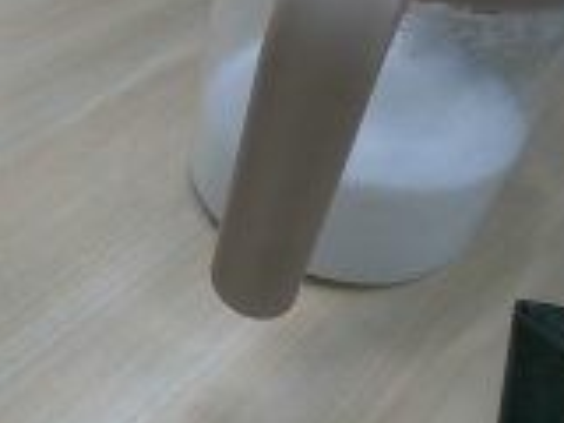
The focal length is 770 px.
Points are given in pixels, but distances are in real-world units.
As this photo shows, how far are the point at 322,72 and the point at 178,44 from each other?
14.9 cm

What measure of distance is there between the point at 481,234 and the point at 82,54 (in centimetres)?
13.1

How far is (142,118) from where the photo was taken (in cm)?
22.3

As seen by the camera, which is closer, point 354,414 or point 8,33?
point 354,414

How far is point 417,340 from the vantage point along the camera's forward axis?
183 mm

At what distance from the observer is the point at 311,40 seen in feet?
0.37

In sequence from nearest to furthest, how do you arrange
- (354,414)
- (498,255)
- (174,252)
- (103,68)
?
1. (354,414)
2. (174,252)
3. (498,255)
4. (103,68)

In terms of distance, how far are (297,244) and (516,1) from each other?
0.05 m

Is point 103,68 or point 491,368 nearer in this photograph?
point 491,368

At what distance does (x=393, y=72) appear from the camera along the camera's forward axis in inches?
5.89

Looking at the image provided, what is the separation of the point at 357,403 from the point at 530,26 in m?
0.08

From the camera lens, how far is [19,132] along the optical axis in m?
0.21

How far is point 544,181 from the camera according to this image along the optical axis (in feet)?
0.78

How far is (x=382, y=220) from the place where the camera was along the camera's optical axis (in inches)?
6.88

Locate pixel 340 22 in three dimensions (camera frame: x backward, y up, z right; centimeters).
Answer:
(-11.2, 2.6, 0.8)

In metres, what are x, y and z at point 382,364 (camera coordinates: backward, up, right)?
(-0.176, -0.035, 0.022)

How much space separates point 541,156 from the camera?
247 millimetres

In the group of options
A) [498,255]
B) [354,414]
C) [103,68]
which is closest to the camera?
[354,414]

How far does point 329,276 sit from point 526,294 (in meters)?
0.05

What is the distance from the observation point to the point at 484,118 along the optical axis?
163 mm

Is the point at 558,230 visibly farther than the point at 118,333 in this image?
Yes

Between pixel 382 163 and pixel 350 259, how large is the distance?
2.8cm

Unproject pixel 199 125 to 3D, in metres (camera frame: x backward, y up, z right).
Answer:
(-0.194, 0.021, -0.021)
